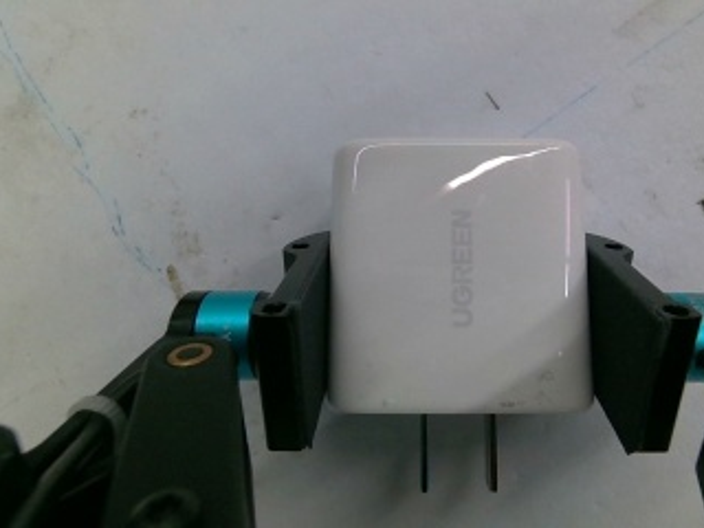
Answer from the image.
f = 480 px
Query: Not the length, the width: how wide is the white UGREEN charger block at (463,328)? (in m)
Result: Just about 0.043 m.
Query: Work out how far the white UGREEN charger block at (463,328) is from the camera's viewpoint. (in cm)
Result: Roughly 8.0 cm.
